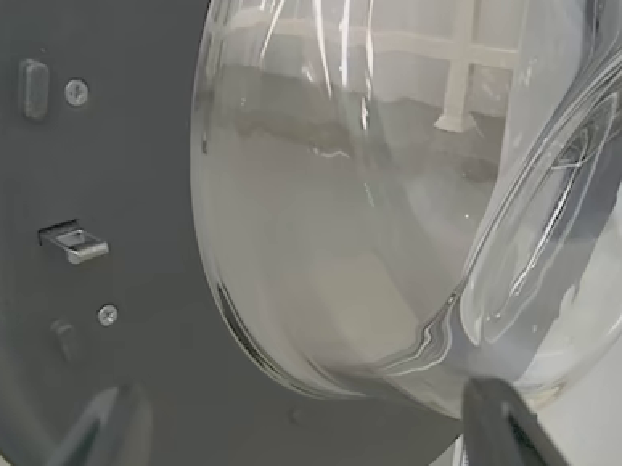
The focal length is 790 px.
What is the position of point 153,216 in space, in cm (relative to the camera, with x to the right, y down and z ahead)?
(-4.9, -0.5, 24.5)

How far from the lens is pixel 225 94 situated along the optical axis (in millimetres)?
248

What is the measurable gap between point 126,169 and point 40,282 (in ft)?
0.133

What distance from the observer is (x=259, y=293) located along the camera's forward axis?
27.4 centimetres

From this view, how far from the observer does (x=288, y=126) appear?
255 millimetres

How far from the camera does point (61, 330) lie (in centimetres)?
23.0

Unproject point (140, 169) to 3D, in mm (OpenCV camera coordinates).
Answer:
(-51, -18, 237)

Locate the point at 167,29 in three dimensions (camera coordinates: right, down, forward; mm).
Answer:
(-42, -58, 230)

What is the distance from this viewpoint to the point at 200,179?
0.258 meters

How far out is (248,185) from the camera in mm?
262

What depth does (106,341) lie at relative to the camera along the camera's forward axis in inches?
9.42

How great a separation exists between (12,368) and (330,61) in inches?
5.18

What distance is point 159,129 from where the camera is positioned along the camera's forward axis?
238 millimetres

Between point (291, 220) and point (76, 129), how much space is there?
3.12 inches

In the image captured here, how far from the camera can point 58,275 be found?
228 millimetres
